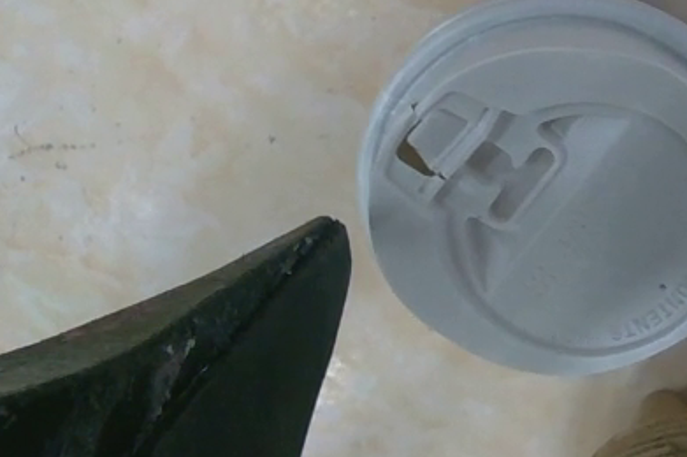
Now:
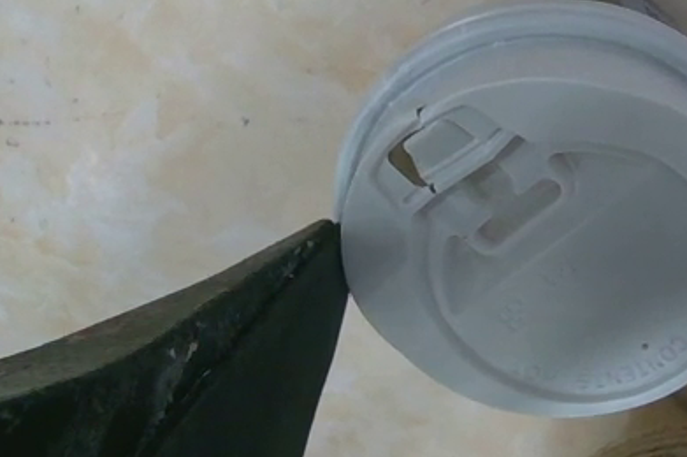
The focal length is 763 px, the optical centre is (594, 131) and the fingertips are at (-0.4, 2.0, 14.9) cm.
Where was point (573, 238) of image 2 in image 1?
[576, 198]
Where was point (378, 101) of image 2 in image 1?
[382, 109]
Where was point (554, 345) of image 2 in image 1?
[577, 301]
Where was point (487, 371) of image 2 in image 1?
[518, 336]
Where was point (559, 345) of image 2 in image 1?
[582, 301]
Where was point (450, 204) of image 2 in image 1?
[461, 189]
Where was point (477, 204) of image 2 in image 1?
[484, 185]
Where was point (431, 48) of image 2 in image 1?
[426, 48]
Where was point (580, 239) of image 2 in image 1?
[583, 197]
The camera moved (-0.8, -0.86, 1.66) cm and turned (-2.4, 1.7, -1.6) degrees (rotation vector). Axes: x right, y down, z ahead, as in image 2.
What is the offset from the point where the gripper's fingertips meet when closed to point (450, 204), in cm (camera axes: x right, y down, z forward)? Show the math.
Match in image 1: (461, 189)
Lens distortion: small
Without the rotation = (461, 189) rotated by (2.4, -1.7, 1.6) degrees = (437, 153)
Shift in y = 153 - 204 = -51 px
Pixels from centre = 153 - 131 = 22 px
Depth = (focal length * move down - pixels from centre * move ahead) / shift = (763 * (-0.86) - 22 * 1.66) / (-51) = (-656.18 - 36.52) / (-51) = -692.7 / (-51) = 13.6 cm
Right of the camera = (x - centre x) * depth / focal length = (450 - 594) * 13.6 / 763 = -2.6 cm
Down from the camera = (y - centre y) * depth / focal length = (204 - 131) * 13.6 / 763 = 1.3 cm
Offset = (right, down, depth) - fingertips = (-2.6, 1.3, 13.6) - (-0.4, 2.0, 14.9) = (-2.2, -0.7, -1.3) cm
Between the fingers? maybe
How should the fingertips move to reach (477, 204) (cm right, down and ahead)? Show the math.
Match in image 1: (484, 185)
Lens distortion: small
Without the rotation = (484, 185) rotated by (2.4, -1.7, 1.6) degrees = (460, 150)
Shift in y = 150 - 204 = -54 px
Pixels from centre = 150 - 131 = 19 px
Depth = (focal length * move down - pixels from centre * move ahead) / shift = (763 * (-0.86) - 19 * 1.66) / (-54) = (-656.18 - 31.54) / (-54) = -687.72 / (-54) = 12.7 cm
Right of the camera = (x - centre x) * depth / focal length = (477 - 594) * 12.7 / 763 = -1.9 cm
Down from the camera = (y - centre y) * depth / focal length = (204 - 131) * 12.7 / 763 = 1.2 cm
Offset = (right, down, depth) - fingertips = (-1.9, 1.2, 12.7) - (-0.4, 2.0, 14.9) = (-1.5, -0.8, -2.2) cm
Between the fingers? no
